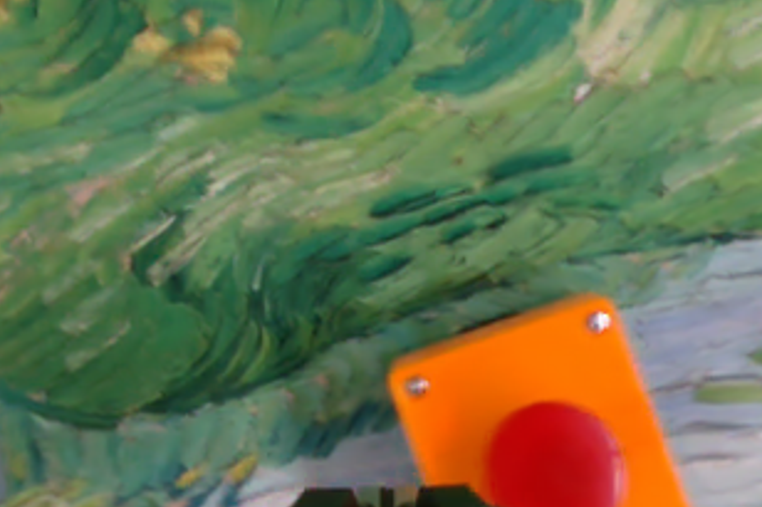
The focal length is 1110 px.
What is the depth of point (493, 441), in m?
0.316
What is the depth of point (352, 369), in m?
0.402
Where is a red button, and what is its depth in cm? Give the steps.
Position in the image: (552, 461)
Opposite edges: (493, 443), (623, 483)
Size in pixels = √((623 - 493)² + (483 - 443)²) = 136 px
True size ≈ 3.7 cm
Distance = focal length × true size / size in pixels = 1110 × 3.7 / 136 = 30.2 cm
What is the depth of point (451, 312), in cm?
40.2
